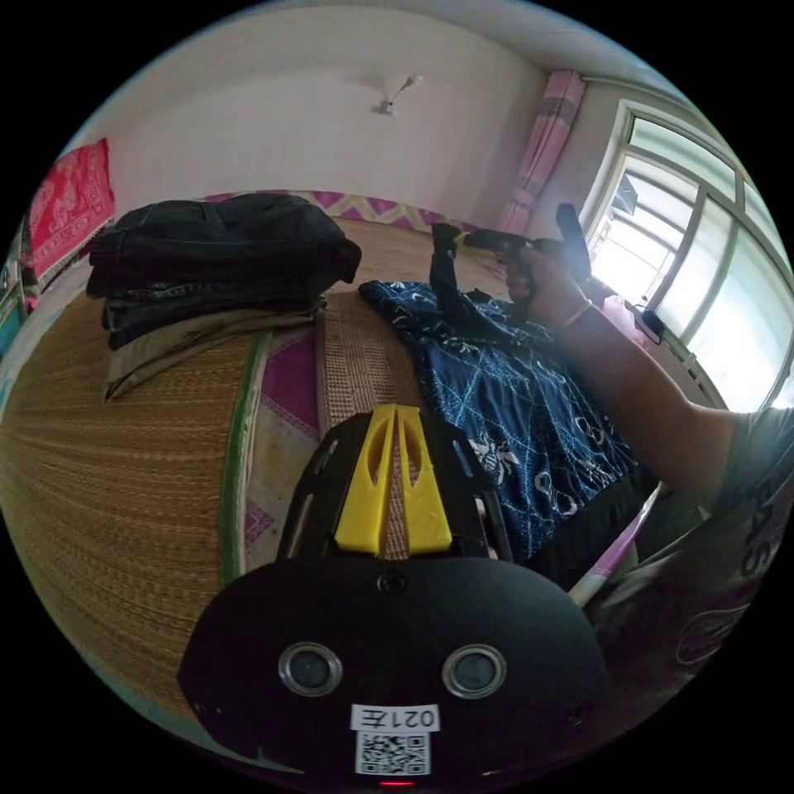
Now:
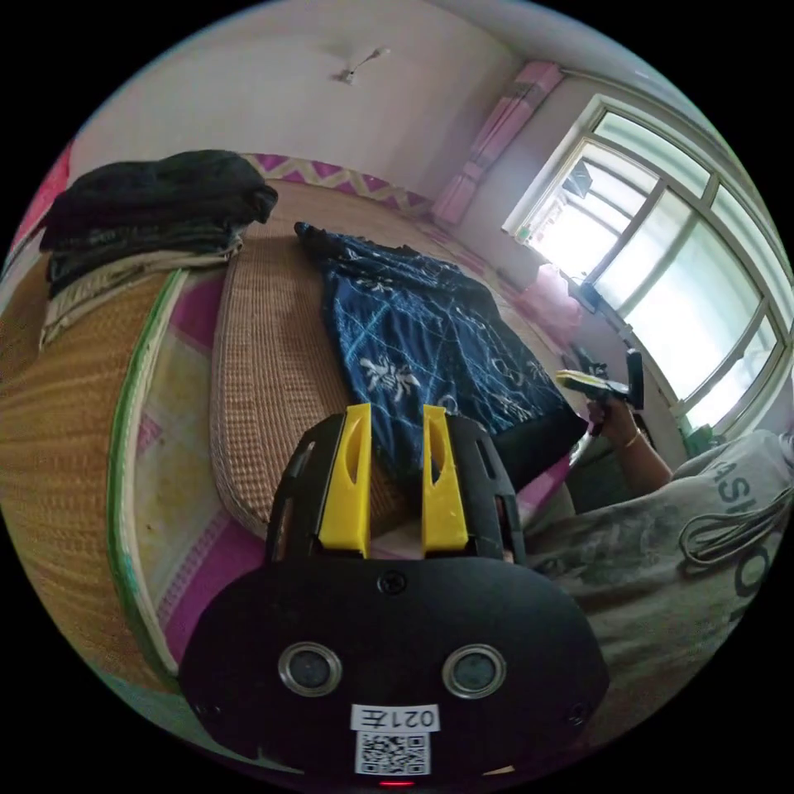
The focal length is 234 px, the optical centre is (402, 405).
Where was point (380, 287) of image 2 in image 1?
[466, 347]
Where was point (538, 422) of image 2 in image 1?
[617, 484]
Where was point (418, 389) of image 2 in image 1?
[518, 468]
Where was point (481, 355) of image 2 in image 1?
[566, 415]
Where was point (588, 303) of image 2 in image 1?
[652, 332]
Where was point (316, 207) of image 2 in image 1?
[382, 249]
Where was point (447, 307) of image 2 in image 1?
[529, 362]
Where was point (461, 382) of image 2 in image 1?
[553, 453]
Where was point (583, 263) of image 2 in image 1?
[643, 287]
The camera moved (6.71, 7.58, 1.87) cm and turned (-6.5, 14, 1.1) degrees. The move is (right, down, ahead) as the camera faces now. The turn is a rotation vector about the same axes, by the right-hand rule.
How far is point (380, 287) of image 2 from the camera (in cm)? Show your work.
In image 1: (466, 347)
Lens distortion: too large to triangulate
Estimated depth ≈ 47.9 cm
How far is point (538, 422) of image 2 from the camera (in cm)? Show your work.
In image 1: (617, 484)
Lens distortion: too large to triangulate
Estimated depth ≈ 43.6 cm
